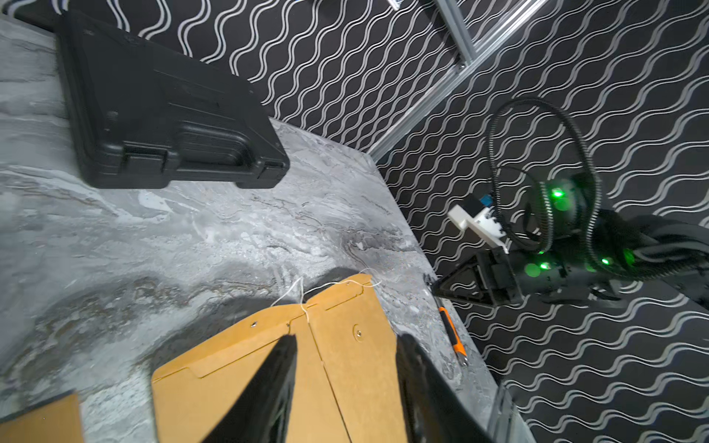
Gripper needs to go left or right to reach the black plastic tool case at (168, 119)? Confirmed: left.
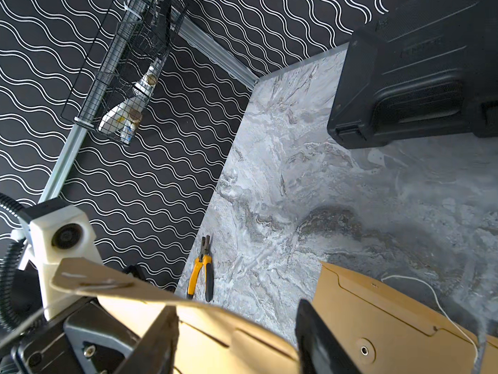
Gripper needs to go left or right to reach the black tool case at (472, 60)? Confirmed: right.
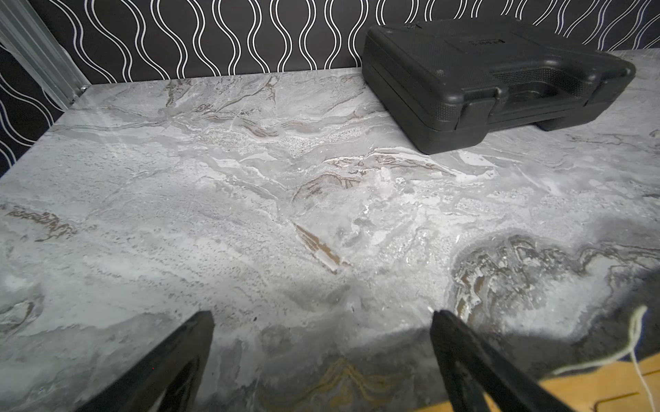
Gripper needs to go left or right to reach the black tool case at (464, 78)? Confirmed: right.
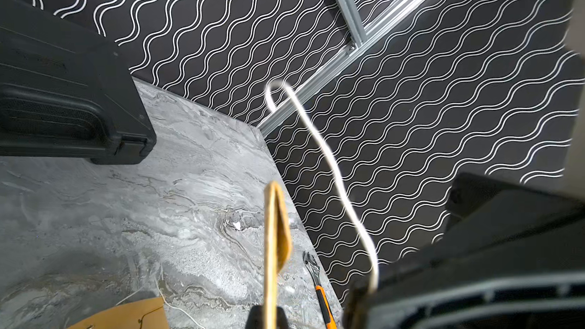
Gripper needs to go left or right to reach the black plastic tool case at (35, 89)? Confirmed: left.
